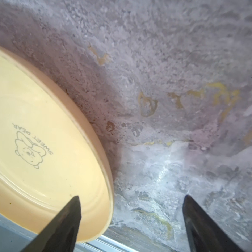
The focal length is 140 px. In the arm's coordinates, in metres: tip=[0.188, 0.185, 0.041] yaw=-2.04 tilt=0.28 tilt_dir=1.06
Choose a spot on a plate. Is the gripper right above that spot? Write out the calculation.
Plate: at (15, 130)
Spot straight below the gripper: (139, 169)
Gap right in the image ≈ -0.122 m
Gap up in the image ≈ 0.020 m
Image right, in the arm's axes = (cos(yaw), sin(yaw)) = (cos(-2.04), sin(-2.04)) = (-0.452, -0.892)
Image up, in the arm's axes = (-sin(yaw), cos(yaw)) = (0.892, -0.452)
Move = gap right × image right + gap up × image up = -0.122 × (-0.452, -0.892) + 0.020 × (0.892, -0.452) = (0.073, 0.100) m
Goal = tip + move = (0.188, 0.185) + (0.073, 0.100) = (0.261, 0.285) m
Length of the move = √(0.073² + 0.100²) = 0.124 m
Lined up (within 0.02 m)? 0.124 ≥ 0.02, so no
